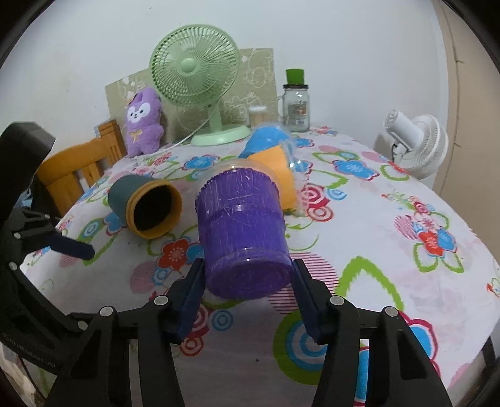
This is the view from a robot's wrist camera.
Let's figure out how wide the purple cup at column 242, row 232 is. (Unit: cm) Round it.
~5 centimetres
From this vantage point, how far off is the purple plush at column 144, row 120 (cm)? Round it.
~47 centimetres
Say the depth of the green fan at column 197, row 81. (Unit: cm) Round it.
~34 centimetres
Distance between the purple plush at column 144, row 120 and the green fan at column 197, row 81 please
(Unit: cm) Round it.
~24 centimetres
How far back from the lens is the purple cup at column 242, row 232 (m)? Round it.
~0.10 metres
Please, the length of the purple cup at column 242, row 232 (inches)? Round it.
~4 inches
